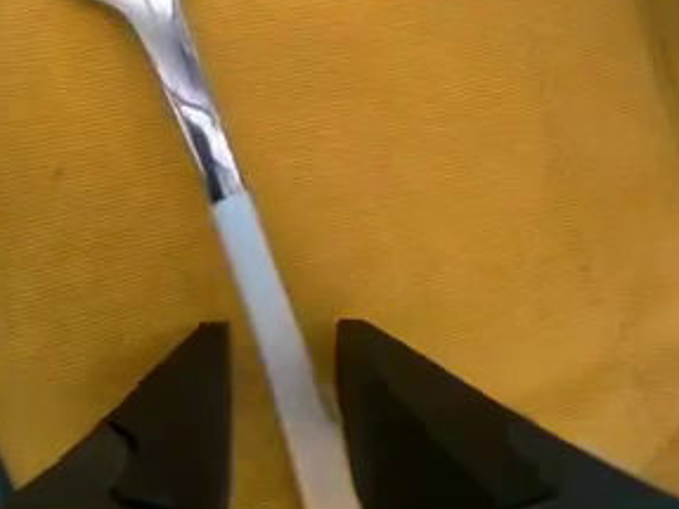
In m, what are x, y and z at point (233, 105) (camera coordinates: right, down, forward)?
(-0.015, -0.020, 0.103)

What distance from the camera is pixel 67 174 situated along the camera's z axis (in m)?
0.095

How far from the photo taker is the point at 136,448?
0.067 metres

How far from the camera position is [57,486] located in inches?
2.38

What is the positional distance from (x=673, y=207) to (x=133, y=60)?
0.086 meters

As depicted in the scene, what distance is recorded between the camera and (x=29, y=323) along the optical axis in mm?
92

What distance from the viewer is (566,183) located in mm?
122

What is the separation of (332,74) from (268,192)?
1.9 centimetres

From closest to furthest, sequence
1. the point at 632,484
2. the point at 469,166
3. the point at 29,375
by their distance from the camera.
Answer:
the point at 632,484 → the point at 29,375 → the point at 469,166

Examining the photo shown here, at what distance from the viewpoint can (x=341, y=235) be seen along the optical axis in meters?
0.108

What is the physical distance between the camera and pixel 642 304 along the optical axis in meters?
0.126

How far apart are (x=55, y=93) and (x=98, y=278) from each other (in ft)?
0.082

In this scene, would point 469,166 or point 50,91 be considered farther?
point 469,166

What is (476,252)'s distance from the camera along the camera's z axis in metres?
0.116

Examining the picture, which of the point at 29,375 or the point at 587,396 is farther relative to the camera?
the point at 587,396

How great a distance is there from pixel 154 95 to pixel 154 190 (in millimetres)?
13

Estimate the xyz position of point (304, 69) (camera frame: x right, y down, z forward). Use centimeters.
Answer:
(-0.5, -2.6, 10.7)

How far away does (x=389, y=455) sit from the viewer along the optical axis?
86mm

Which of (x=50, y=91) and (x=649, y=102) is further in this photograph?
(x=649, y=102)

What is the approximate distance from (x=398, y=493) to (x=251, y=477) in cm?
2.7

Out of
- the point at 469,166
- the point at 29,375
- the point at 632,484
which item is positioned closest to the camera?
the point at 632,484

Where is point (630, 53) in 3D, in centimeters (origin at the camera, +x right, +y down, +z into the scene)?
(4.4, -3.2, 12.7)

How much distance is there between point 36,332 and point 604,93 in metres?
0.092
